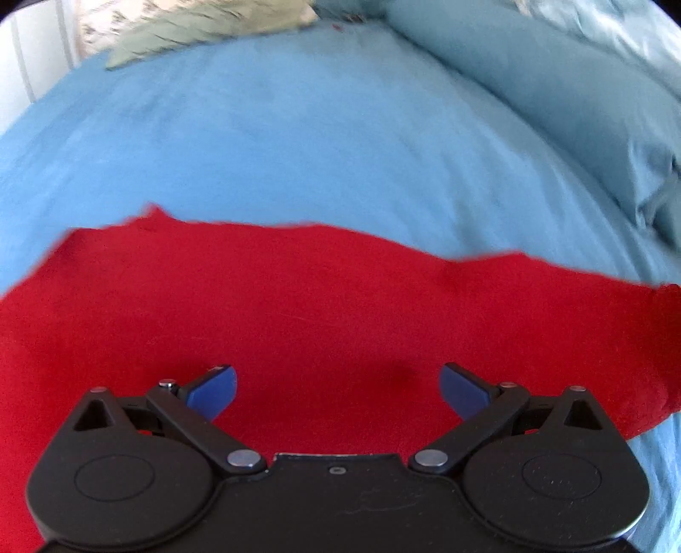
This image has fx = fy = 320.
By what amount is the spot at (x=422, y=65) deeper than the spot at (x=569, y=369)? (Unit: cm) 29.0 centimeters.
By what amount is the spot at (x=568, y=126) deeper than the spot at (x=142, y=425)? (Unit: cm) 17.2 centimeters.
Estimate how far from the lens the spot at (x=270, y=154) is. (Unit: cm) 25.9 centimeters.
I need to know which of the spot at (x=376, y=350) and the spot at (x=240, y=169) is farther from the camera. The spot at (x=240, y=169).
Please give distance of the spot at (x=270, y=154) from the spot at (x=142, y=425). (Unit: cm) 24.4 centimeters.
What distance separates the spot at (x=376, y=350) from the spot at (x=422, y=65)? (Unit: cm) 54.4 centimeters.
